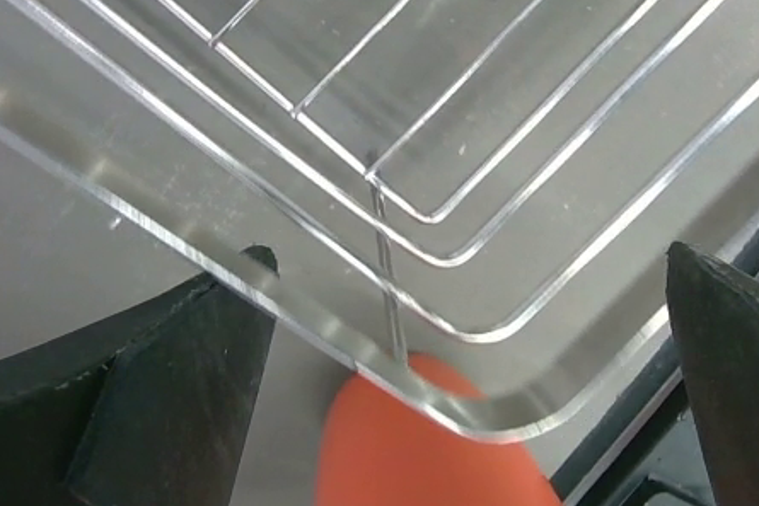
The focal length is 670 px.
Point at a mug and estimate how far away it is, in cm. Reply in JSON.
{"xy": [440, 484], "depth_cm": 19.1}
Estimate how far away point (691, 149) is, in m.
0.277
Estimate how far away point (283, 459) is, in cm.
26.8
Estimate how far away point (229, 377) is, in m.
0.120
